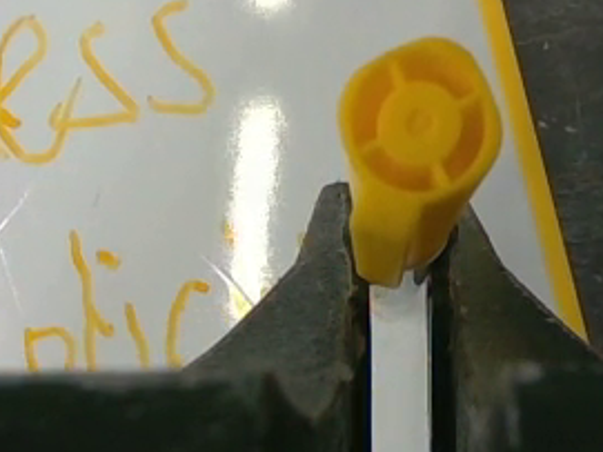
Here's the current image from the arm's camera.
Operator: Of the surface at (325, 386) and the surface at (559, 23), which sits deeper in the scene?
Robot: the surface at (559, 23)
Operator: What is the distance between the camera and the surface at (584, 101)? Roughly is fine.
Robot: 314 mm
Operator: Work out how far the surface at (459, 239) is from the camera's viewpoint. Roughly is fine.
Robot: 117 mm
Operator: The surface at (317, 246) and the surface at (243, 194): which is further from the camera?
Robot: the surface at (243, 194)
